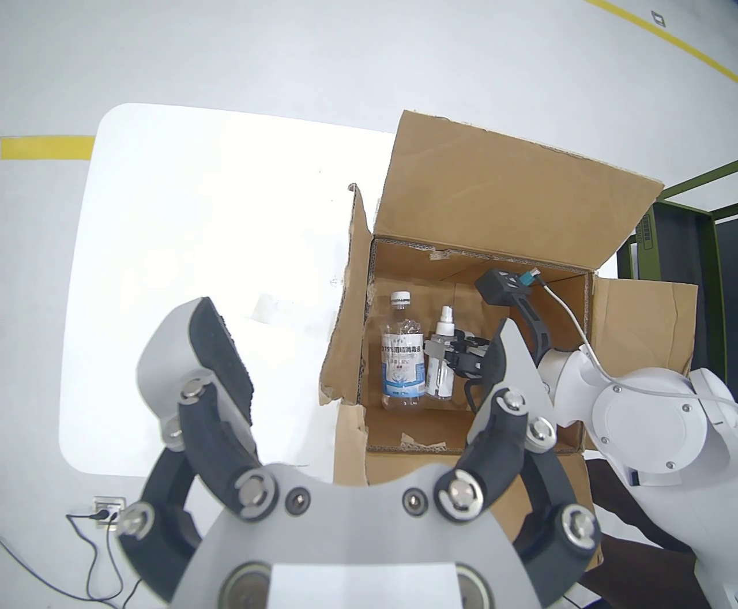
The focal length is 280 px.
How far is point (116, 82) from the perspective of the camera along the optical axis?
429 millimetres

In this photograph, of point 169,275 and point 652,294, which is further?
point 169,275

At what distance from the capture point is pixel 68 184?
407mm

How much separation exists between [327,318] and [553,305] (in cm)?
34.6

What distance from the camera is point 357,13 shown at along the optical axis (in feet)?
1.723

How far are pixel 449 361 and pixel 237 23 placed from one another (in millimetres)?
706

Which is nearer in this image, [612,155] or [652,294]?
[652,294]

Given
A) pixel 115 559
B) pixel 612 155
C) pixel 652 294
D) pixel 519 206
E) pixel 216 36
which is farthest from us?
pixel 612 155

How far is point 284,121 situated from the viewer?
1.523ft

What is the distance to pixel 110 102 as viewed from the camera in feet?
1.394

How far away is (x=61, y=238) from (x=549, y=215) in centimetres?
68.6

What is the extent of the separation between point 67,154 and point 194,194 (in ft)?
0.752

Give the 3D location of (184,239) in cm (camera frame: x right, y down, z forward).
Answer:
(-27.7, -10.9, 42.6)

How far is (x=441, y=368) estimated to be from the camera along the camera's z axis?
0.398 m

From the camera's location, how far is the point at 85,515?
37.4cm

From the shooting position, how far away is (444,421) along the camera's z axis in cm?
40.2

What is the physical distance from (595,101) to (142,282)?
1.699 m

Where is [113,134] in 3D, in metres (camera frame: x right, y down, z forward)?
(-0.401, -0.282, 0.415)

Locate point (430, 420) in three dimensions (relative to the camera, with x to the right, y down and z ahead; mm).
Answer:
(103, 163, 394)

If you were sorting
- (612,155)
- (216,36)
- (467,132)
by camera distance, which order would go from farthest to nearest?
(612,155), (216,36), (467,132)

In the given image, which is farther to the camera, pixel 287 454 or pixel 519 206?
pixel 287 454

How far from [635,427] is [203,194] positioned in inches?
23.60

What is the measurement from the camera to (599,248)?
1.065 ft
